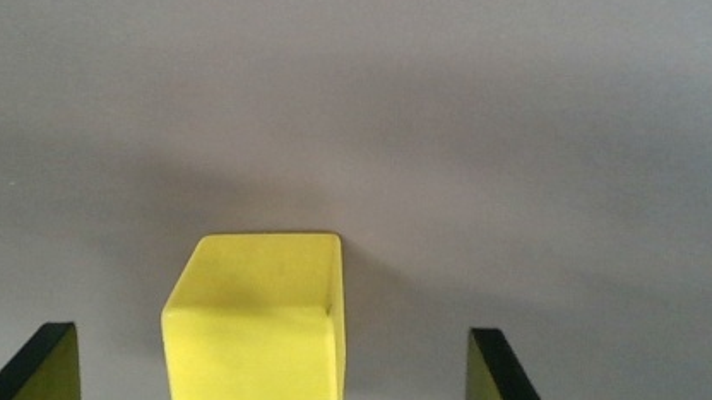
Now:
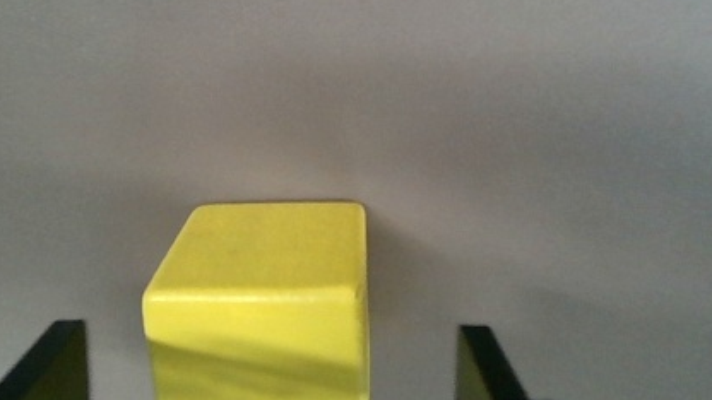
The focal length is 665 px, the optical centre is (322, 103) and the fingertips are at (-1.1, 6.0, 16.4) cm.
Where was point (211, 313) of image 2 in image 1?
[215, 327]
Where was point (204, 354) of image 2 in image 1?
[210, 359]
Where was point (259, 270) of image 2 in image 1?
[253, 292]
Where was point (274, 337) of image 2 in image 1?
[265, 346]
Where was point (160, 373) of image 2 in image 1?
[174, 373]
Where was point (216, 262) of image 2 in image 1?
[219, 285]
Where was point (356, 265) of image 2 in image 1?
[330, 289]
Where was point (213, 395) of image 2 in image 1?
[217, 391]
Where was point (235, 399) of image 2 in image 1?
[234, 393]
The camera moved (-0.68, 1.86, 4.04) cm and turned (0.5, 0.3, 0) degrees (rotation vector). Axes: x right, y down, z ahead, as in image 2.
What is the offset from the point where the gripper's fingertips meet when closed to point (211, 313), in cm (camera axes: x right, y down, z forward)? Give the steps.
In image 1: (215, 327)
Lens distortion: small
Without the rotation = (215, 327) rotated by (-0.5, -0.3, 0) degrees = (211, 334)
Disparity in y = 334 − 313 = 21 px
Pixels from centre = 334 − 103 = 231 px
Depth = (focal length × move down − pixels from centre × move ahead) / disparity = (665 × 1.86 − 231 × 4.04) / 21 = (1236.9 − 933.24) / 21 = 303.66 / 21 = 14.5 cm
Right of the camera = (x − centre x) × depth / focal length = (211 − 322) × 14.5 / 665 = -2.4 cm
Down from the camera = (y − centre y) × depth / focal length = (313 − 103) × 14.5 / 665 = 4.6 cm
Offset = (right, down, depth) − fingertips = (-2.4, 4.6, 14.5) − (-1.1, 6.0, 16.4) = (-1.3, -1.4, -1.9) cm
If I closed now, would that point be between the fingertips? maybe
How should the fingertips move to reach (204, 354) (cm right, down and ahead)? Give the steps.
In image 1: (210, 359)
Lens distortion: small
Without the rotation = (210, 359) rotated by (-0.5, -0.3, 0) degrees = (206, 366)
Disparity in y = 366 − 354 = 12 px
Pixels from centre = 366 − 103 = 263 px
Depth = (focal length × move down − pixels from centre × move ahead) / disparity = (665 × 1.86 − 263 × 4.04) / 12 = (1236.9 − 1062.52) / 12 = 174.38 / 12 = 14.5 cm
Right of the camera = (x − centre x) × depth / focal length = (204 − 322) × 14.5 / 665 = -2.6 cm
Down from the camera = (y − centre y) × depth / focal length = (354 − 103) × 14.5 / 665 = 5.5 cm
Offset = (right, down, depth) − fingertips = (-2.6, 5.5, 14.5) − (-1.1, 6.0, 16.4) = (-1.5, -0.5, -1.9) cm
If I closed now, would that point be between the fingertips? yes
